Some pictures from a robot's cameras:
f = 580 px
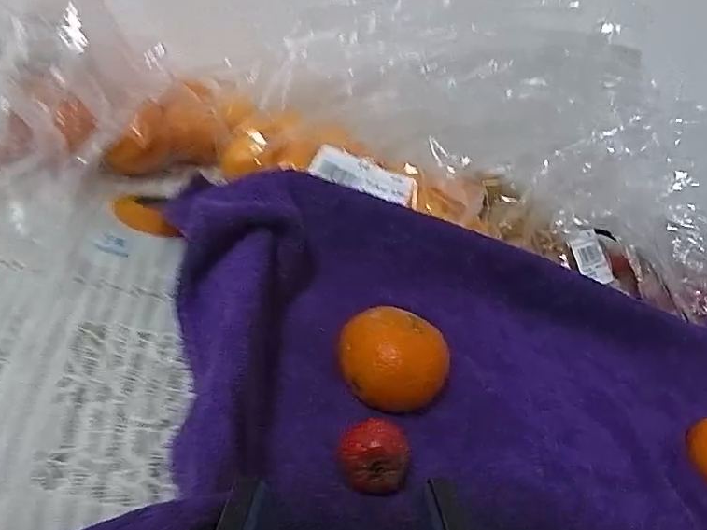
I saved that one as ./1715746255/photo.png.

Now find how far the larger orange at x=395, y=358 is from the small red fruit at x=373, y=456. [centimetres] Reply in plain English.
Approximately 4.1 centimeters.
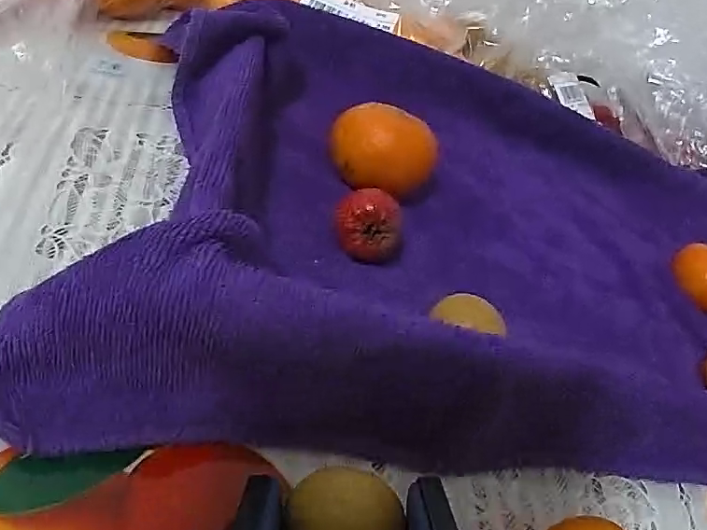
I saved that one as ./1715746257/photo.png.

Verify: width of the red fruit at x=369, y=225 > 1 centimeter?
Yes.
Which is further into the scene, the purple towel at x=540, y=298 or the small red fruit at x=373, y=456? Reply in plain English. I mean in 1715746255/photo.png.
The farther one is the purple towel.
